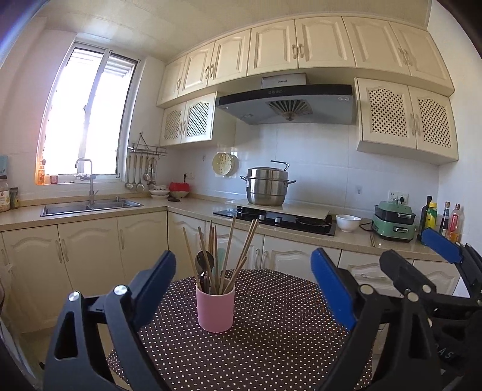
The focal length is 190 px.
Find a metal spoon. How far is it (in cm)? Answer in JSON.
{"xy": [139, 188], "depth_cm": 166.9}
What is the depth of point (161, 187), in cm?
179.4
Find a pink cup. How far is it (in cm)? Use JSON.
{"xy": [214, 308], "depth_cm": 32.5}
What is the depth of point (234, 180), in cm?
174.2
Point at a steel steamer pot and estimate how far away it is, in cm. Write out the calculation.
Location: (267, 183)
Opposite edges: (246, 194), (287, 178)
Apparent size = sqrt((287 - 246)**2 + (194 - 178)**2) = 44 px
True size ~ 29.7 cm
Depth = focal length * true size / apparent size = 190 * 29.7 / 44 = 128.2 cm
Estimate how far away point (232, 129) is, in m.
1.65
